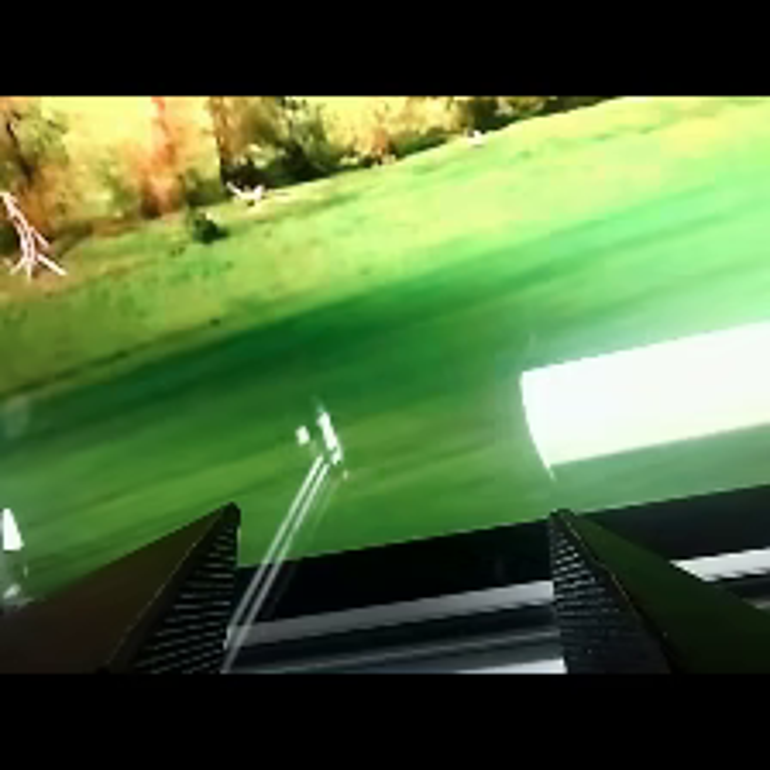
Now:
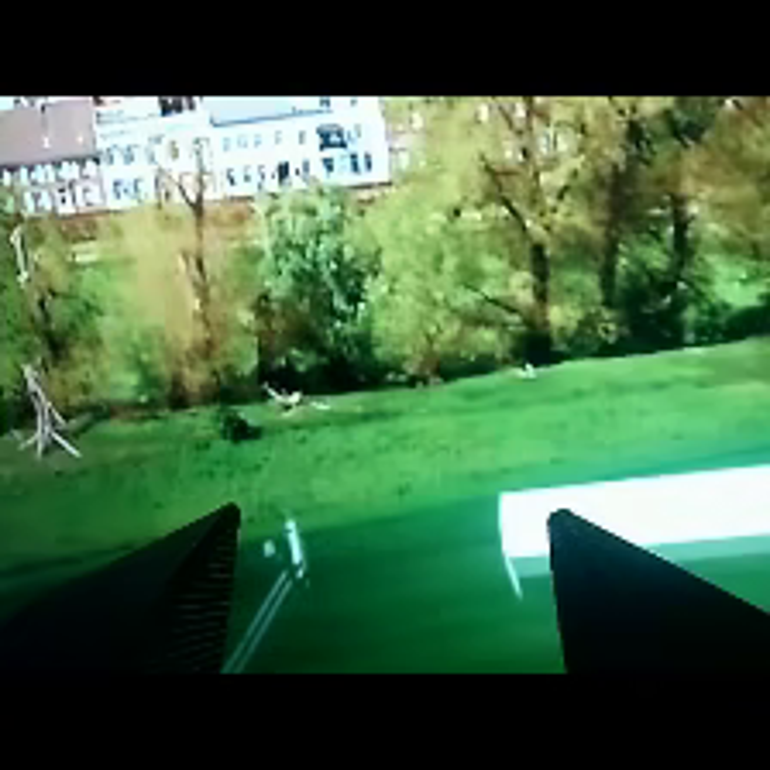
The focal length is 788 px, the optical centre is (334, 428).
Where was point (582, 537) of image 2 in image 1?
on the gripper
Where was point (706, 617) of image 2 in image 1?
on the gripper
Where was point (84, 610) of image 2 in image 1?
on the gripper
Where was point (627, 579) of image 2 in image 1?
on the gripper
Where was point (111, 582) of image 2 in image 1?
on the gripper
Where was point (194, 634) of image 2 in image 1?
on the gripper
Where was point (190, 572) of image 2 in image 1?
on the gripper
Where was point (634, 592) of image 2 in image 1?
on the gripper
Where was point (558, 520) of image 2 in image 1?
on the gripper
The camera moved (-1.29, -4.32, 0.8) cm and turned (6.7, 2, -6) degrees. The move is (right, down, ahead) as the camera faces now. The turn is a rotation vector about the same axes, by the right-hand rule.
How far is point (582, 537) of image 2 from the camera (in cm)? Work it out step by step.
In image 1: it moves with the camera, so can't triangulate
Depth by eye ≈ 14.6 cm
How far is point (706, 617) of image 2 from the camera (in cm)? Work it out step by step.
In image 1: it moves with the camera, so can't triangulate
Depth by eye ≈ 11.0 cm
